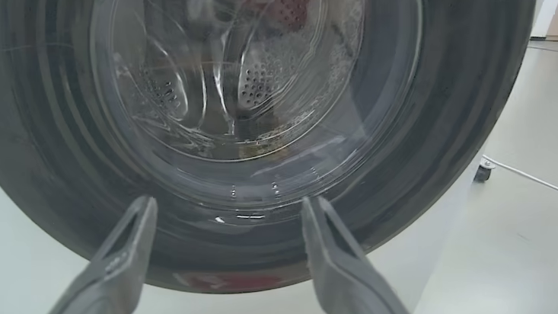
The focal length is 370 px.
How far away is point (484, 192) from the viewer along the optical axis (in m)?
1.159

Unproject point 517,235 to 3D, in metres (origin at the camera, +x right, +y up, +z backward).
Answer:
(0.600, -0.200, -0.995)

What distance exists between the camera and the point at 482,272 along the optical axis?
2.795 ft

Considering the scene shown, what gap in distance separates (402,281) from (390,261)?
66 mm

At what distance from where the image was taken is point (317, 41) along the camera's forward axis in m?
0.390

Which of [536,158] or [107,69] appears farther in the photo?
[536,158]

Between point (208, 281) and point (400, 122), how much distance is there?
0.885 ft

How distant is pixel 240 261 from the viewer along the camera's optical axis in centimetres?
40.3

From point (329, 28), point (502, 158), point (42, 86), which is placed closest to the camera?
point (42, 86)

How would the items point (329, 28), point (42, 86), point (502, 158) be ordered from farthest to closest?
point (502, 158) > point (329, 28) > point (42, 86)

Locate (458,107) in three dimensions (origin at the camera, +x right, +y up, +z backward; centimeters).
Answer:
(18.0, 4.8, -40.6)

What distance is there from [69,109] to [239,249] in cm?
22.1

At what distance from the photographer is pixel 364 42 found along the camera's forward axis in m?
0.399

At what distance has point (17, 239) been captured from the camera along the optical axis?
0.332 m

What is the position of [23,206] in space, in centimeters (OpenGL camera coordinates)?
(-23.3, -4.3, -30.7)

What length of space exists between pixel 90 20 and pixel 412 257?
0.503 metres

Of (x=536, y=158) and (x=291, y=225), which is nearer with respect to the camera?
(x=291, y=225)

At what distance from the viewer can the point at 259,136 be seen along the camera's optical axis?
417 mm

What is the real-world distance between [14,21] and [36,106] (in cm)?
6.3

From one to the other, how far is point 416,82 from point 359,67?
0.189 ft

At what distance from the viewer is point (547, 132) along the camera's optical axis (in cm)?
163.0

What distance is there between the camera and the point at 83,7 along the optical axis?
26.6 cm

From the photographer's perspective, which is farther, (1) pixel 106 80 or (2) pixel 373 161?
(2) pixel 373 161
